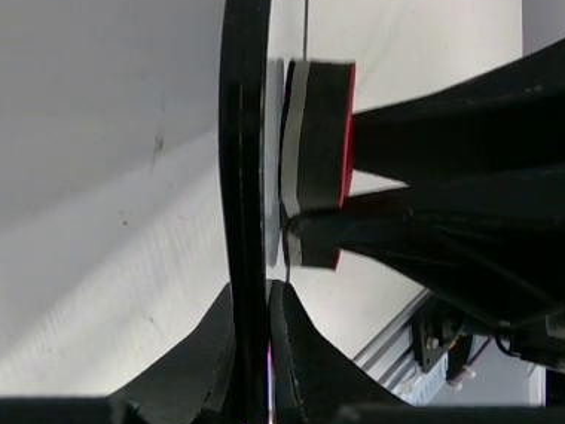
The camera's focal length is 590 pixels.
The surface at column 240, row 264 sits 9.9 centimetres from the camera.
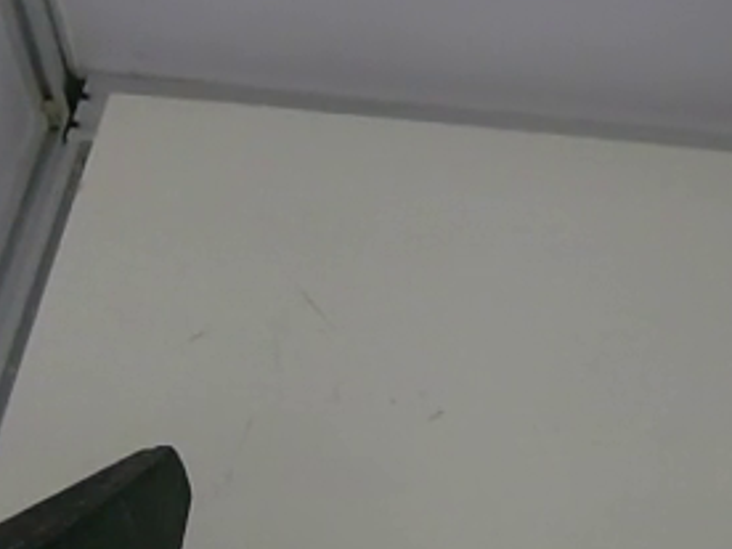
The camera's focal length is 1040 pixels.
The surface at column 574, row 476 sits 61.9 centimetres from the camera.
